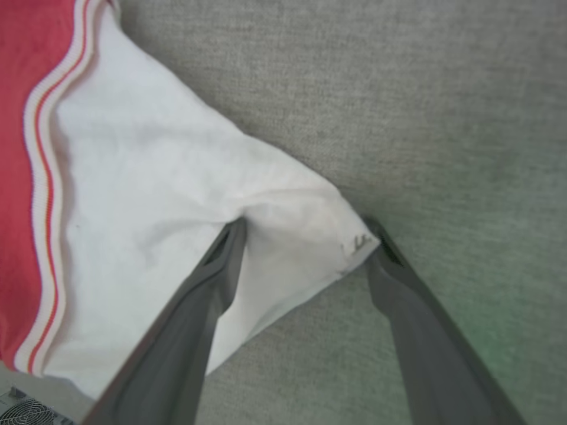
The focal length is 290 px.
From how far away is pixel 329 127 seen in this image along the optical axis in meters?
0.088

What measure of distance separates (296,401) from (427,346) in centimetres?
6.9

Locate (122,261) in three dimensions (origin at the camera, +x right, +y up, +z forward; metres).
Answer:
(-0.066, -0.020, 0.122)

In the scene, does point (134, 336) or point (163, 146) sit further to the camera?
point (134, 336)

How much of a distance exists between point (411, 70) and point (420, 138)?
1.9 cm

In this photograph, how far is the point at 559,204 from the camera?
2.85 inches

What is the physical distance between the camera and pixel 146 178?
0.358ft

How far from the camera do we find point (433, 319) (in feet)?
0.214

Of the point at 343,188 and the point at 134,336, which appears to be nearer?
the point at 343,188

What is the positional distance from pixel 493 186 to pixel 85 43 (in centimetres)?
14.1

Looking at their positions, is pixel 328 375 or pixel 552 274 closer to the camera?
pixel 552 274

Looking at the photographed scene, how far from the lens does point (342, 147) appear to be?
88 mm

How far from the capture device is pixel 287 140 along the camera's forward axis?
0.306 ft

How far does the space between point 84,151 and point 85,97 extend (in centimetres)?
2.1

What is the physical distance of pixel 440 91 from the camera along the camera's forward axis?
0.254 feet

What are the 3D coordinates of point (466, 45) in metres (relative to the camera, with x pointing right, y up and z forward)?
(0.049, 0.045, 0.074)

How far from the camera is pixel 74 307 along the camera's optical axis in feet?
0.444

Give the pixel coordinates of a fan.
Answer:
(13,412)
